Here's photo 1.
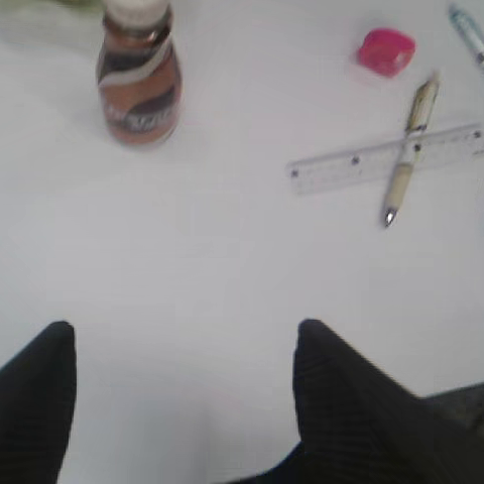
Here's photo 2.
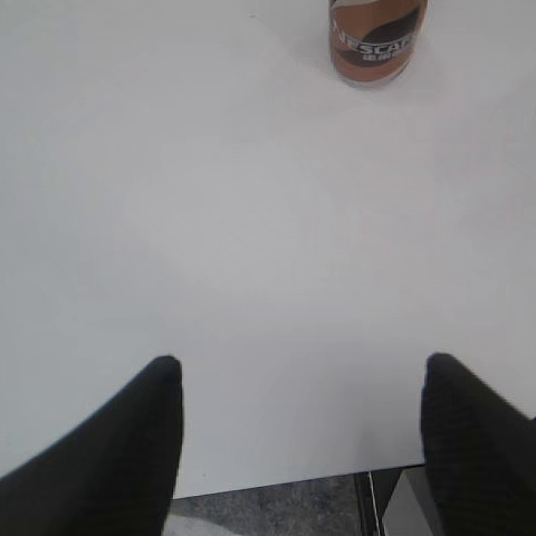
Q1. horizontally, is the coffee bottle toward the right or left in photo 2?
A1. right

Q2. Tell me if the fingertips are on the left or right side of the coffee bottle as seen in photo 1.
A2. right

